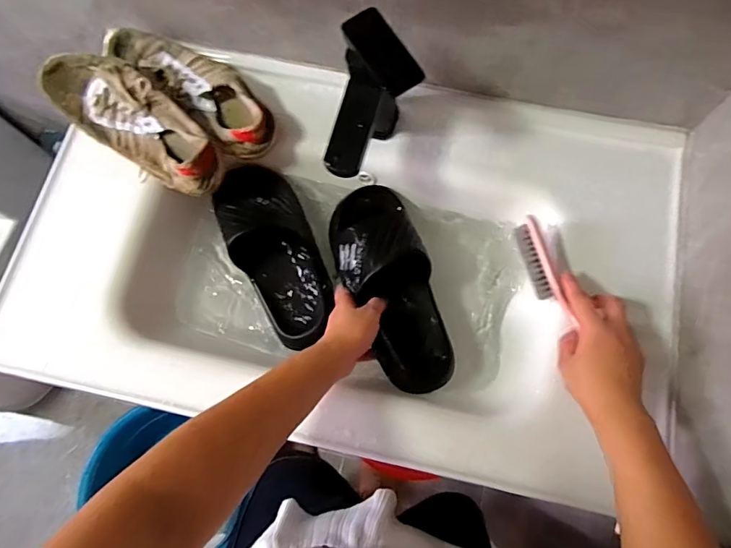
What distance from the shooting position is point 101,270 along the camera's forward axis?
59.3cm

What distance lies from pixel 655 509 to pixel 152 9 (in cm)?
77.2

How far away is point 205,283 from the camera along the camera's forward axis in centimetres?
66.5

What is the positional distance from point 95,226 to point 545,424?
0.589m

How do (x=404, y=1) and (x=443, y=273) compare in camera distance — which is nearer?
(x=404, y=1)

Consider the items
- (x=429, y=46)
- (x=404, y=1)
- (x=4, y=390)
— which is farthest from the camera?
(x=4, y=390)

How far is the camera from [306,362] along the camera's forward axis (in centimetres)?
45.6

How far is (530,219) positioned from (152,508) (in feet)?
1.531

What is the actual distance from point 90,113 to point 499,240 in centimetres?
57.9

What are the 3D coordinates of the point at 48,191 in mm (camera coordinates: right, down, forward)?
(-405, -106, 614)

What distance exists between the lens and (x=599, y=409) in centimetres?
43.1

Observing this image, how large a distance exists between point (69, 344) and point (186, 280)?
0.158 meters

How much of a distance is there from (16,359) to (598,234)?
726 millimetres

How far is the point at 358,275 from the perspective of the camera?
0.575m

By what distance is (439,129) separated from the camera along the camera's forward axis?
628mm

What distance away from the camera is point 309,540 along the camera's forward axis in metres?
0.447

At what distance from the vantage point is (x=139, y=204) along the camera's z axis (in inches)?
23.80

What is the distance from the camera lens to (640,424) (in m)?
0.406

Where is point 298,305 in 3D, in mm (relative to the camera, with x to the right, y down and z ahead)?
(-86, 41, 619)

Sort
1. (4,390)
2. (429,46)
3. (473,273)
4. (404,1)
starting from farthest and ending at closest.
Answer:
1. (4,390)
2. (473,273)
3. (429,46)
4. (404,1)

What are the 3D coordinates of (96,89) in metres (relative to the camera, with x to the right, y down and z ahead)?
(-0.342, -0.236, 0.609)

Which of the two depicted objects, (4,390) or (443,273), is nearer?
(443,273)
